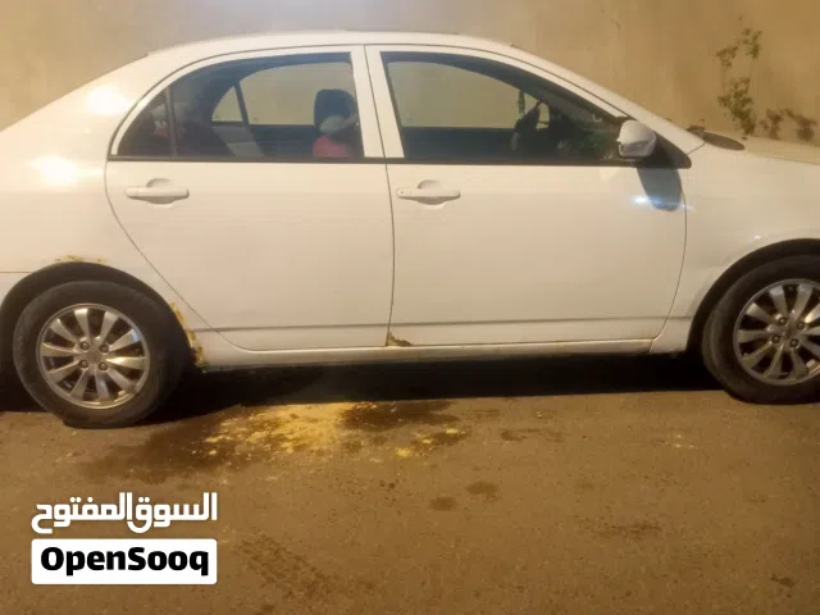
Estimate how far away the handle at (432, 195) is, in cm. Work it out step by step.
Edge pixels: (397, 195), (460, 195)
Real size ≈ 22.2 cm
Size in pixels = 460 − 397 = 63 px
Focal length ≈ 890 px
Depth = focal length × real size ÷ size in pixels = 890 × 22.2 ÷ 63 = 313.6 cm
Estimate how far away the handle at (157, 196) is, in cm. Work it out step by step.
Edge pixels: (125, 194), (189, 194)
Real size ≈ 22.2 cm
Size in pixels = 189 − 125 = 64 px
Depth = focal length × real size ÷ size in pixels = 890 × 22.2 ÷ 64 = 308.7 cm
